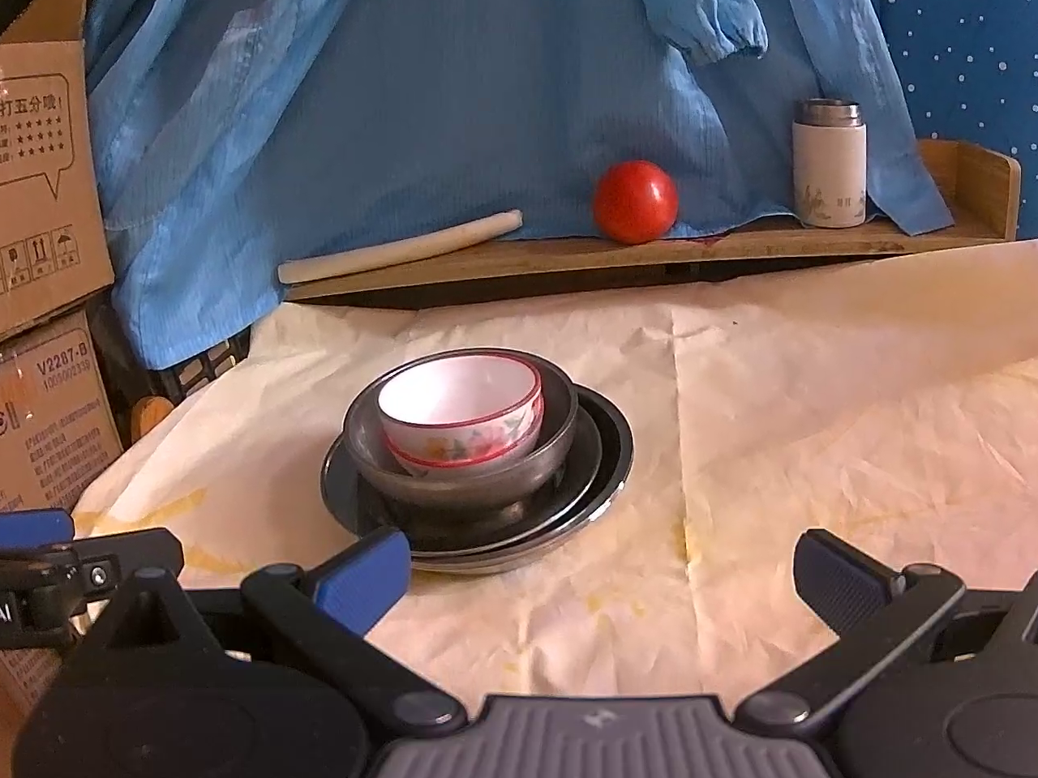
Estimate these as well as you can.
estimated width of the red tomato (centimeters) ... 8
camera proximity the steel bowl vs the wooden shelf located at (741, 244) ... steel bowl
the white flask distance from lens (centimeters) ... 49
